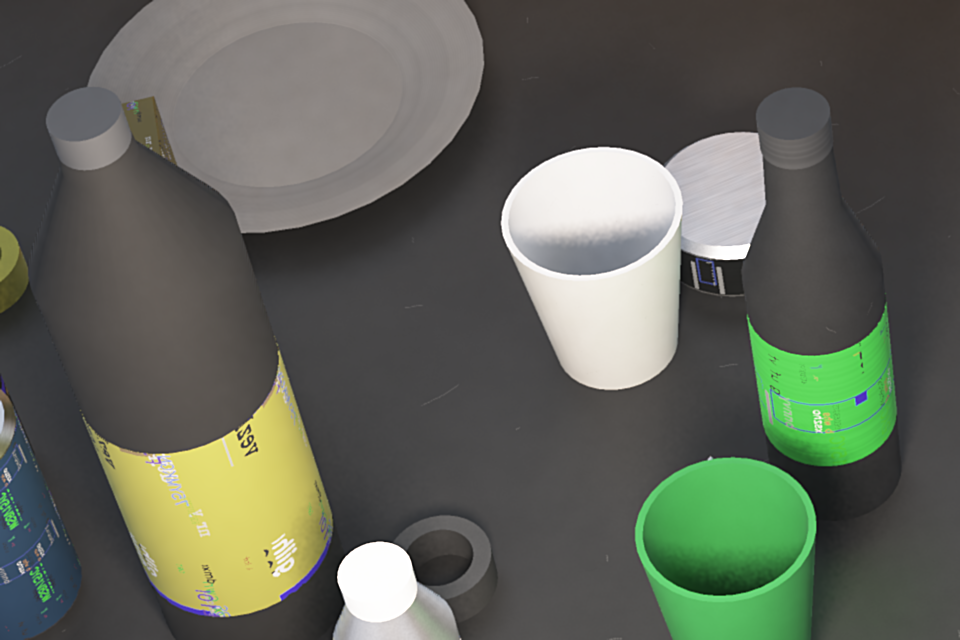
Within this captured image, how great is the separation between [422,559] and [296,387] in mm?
133

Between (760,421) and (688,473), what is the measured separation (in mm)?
152

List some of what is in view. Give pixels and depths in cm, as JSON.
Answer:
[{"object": "bottle", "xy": [819, 320], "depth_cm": 128.1}]

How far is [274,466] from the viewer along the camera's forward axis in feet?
4.27

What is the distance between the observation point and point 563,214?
145.2 cm

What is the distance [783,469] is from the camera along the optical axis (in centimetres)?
137.2

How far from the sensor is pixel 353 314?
1.52 m

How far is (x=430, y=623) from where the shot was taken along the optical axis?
48.88 inches

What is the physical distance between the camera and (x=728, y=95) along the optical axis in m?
1.57

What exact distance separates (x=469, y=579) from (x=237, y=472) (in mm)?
139

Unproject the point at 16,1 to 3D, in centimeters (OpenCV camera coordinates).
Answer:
(-26.1, -17.9, 171.8)

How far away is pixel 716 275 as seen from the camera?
1.47m

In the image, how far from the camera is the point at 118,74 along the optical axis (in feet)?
5.38

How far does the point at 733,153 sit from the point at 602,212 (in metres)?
0.08

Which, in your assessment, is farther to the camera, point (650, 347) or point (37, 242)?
point (650, 347)

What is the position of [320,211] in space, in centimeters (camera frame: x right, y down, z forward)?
(-8.1, -5.5, 154.3)

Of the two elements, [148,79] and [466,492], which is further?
[148,79]
